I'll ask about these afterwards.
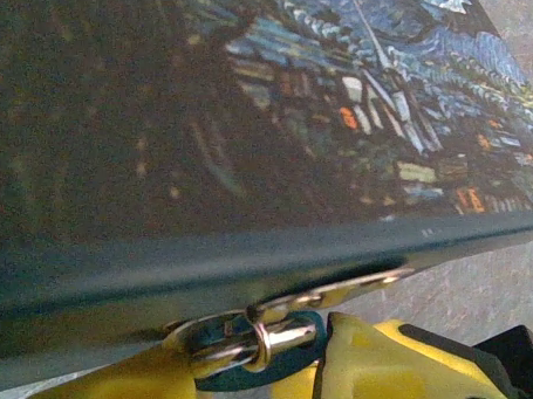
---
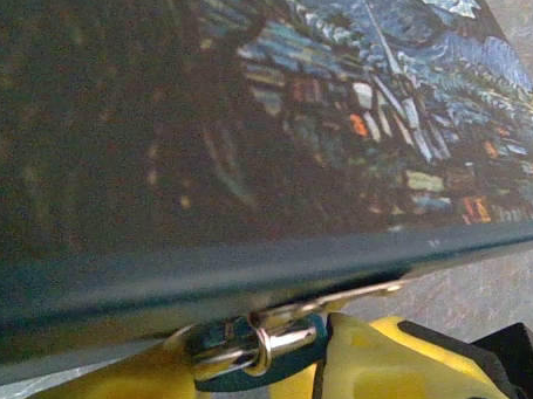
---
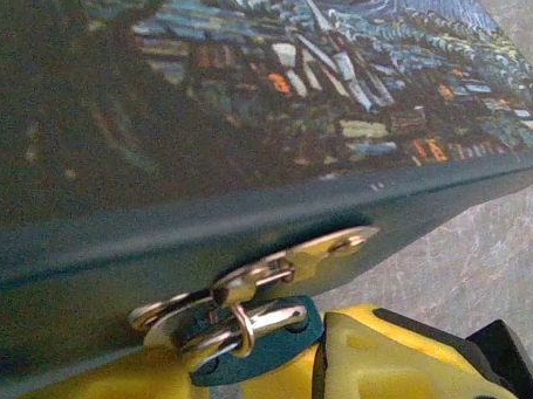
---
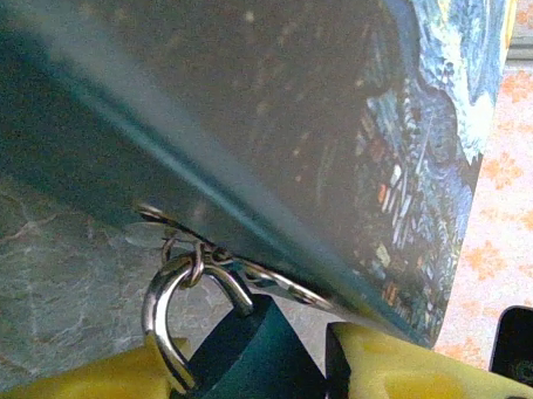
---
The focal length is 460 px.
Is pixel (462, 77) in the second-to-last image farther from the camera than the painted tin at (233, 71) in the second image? yes
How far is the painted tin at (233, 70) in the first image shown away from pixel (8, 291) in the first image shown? 1.4 inches
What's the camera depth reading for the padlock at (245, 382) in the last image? 3.0 inches
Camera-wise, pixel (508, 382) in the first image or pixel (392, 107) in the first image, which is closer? pixel (392, 107) in the first image
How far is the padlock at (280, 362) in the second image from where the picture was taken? 3.1 inches
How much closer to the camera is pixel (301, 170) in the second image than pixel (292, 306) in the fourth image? 6.6 inches
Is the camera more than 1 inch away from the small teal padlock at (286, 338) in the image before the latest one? yes
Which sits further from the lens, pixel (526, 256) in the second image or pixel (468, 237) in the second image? pixel (526, 256) in the second image
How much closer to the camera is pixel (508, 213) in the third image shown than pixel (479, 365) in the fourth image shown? 10.2 inches
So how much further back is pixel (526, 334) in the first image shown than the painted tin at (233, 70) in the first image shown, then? 4.5 inches
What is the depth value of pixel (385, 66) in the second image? 2.9 inches
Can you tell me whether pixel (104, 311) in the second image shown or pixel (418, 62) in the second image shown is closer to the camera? pixel (104, 311) in the second image shown
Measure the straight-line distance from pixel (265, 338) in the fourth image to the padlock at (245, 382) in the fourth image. 0.3 inches
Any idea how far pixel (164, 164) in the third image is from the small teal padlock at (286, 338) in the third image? 1.9 inches
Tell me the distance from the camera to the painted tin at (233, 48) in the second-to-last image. 2.4 inches
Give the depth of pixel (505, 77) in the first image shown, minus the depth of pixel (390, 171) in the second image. 1.6 inches
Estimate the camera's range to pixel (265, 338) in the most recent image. 3.2 inches
